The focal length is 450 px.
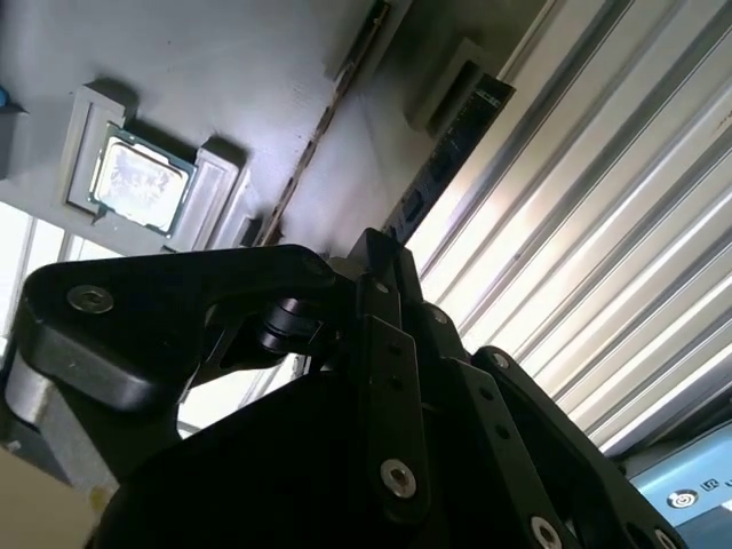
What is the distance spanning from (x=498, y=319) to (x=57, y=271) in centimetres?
21.1

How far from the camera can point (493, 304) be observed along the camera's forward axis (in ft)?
0.783

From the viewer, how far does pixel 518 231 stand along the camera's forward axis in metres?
0.217

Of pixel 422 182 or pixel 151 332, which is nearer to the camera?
pixel 151 332

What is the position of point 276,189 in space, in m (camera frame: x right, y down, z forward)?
(-0.039, -0.037, 0.199)

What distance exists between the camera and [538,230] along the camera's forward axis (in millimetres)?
217

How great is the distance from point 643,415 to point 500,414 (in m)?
0.253

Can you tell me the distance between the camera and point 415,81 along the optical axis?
0.177 m

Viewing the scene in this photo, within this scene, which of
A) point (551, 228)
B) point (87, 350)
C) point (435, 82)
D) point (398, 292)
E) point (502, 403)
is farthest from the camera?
point (551, 228)

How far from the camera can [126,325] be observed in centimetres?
7.1

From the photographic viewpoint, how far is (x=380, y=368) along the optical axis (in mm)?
82

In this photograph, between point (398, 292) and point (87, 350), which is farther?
point (398, 292)

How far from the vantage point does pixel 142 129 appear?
0.185 metres

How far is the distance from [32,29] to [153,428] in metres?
0.177

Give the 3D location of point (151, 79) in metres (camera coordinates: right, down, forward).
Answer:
(-0.084, -0.076, 0.176)

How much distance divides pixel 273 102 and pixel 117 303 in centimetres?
13.0

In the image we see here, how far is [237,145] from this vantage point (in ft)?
0.619

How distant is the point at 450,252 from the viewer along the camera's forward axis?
0.223 meters

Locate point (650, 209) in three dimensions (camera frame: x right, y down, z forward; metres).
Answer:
(0.134, -0.030, 0.211)

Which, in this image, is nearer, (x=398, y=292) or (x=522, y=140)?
(x=398, y=292)

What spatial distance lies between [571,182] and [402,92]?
8.9cm

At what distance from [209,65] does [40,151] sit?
0.084 metres

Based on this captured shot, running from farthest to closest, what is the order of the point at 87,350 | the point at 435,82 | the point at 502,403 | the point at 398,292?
the point at 435,82 → the point at 398,292 → the point at 502,403 → the point at 87,350
